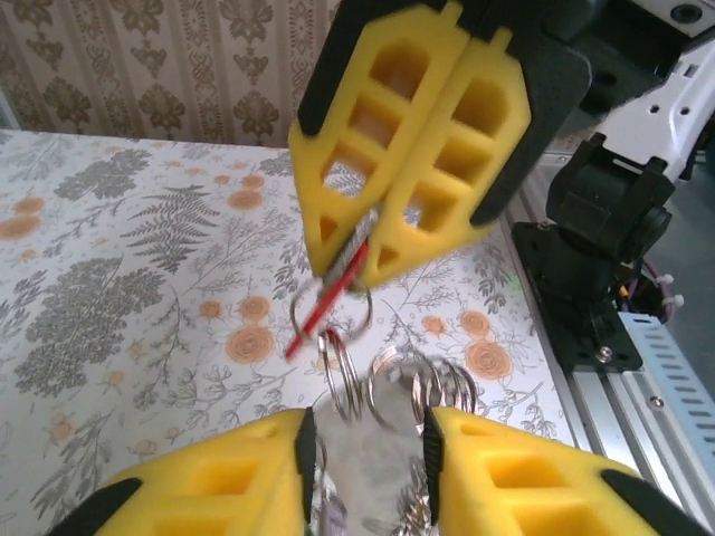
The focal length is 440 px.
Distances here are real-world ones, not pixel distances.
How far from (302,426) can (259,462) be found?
18 millimetres

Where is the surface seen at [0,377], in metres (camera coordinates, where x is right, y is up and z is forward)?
(-0.276, -0.084, 0.329)

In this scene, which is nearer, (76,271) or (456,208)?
(456,208)

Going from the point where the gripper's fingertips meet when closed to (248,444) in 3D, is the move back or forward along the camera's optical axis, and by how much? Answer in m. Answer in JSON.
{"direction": "back", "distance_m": 0.019}

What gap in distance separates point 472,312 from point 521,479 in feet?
1.14

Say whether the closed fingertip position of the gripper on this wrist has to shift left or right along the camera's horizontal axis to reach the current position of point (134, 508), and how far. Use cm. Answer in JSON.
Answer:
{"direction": "left", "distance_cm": 3.2}

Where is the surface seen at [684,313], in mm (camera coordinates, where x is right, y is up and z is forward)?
(321, -44, 429)

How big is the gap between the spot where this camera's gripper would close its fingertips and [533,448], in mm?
35

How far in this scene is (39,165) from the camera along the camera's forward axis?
0.55 metres

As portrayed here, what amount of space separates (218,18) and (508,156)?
0.60 m

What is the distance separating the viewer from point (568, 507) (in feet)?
0.19

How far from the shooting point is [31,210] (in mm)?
482

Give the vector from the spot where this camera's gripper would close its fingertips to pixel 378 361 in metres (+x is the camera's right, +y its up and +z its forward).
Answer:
(0.012, -0.043, 0.268)

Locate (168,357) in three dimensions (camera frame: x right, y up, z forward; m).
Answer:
(-0.157, -0.073, 0.352)

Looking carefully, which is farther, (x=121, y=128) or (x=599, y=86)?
(x=121, y=128)

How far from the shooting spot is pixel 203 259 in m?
0.44

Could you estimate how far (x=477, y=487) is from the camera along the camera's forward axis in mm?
62

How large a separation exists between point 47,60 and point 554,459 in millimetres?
783

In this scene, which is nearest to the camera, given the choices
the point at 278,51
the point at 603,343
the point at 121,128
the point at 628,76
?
the point at 628,76

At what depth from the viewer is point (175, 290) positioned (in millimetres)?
406

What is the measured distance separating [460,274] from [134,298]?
0.32 metres

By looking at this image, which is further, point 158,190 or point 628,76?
point 158,190

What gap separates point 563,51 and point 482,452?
77 mm

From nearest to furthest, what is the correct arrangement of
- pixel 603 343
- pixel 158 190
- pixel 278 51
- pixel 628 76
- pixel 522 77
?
pixel 522 77 < pixel 628 76 < pixel 603 343 < pixel 158 190 < pixel 278 51

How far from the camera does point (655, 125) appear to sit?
314 millimetres

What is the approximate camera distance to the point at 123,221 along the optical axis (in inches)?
18.79

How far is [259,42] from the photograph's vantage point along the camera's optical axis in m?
0.58
